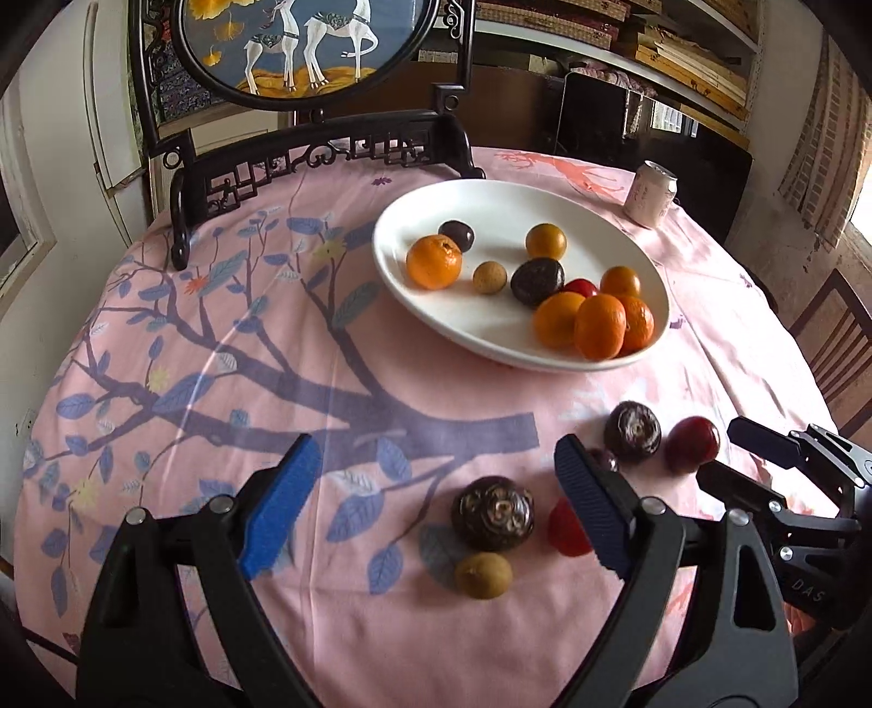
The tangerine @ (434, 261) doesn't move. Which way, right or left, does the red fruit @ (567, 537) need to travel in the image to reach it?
left
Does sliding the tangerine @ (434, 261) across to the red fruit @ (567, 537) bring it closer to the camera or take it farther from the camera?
closer
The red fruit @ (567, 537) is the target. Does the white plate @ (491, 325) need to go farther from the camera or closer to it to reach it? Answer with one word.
closer
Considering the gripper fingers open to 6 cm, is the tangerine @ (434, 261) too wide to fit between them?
no
